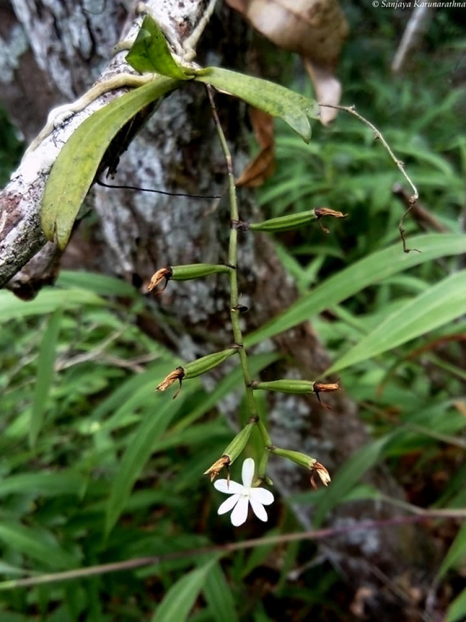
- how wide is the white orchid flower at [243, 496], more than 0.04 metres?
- no
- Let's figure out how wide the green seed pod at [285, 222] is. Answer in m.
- 0.005 metres
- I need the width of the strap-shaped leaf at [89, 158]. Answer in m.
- 0.011 metres
